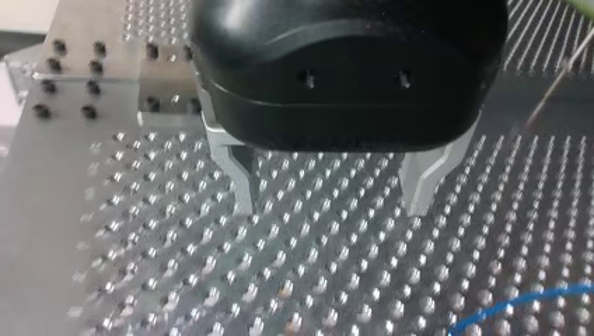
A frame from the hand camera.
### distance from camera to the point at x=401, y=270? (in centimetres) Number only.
25.8

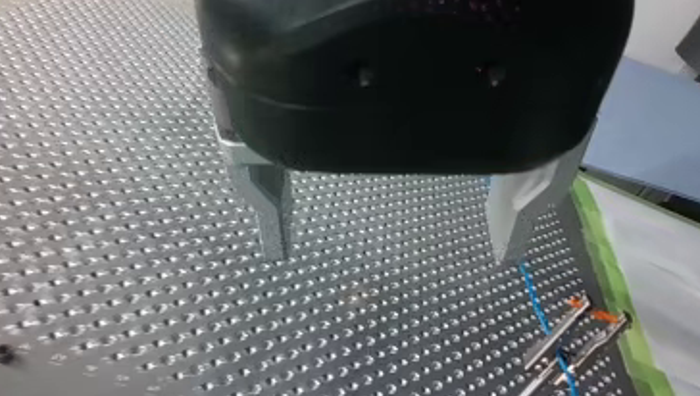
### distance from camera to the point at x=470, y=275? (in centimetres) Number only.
60.1

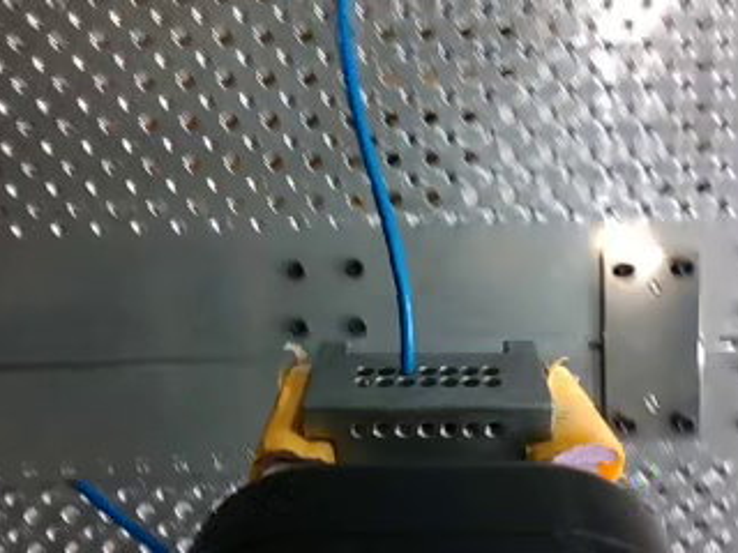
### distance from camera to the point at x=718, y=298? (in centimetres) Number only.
35.5

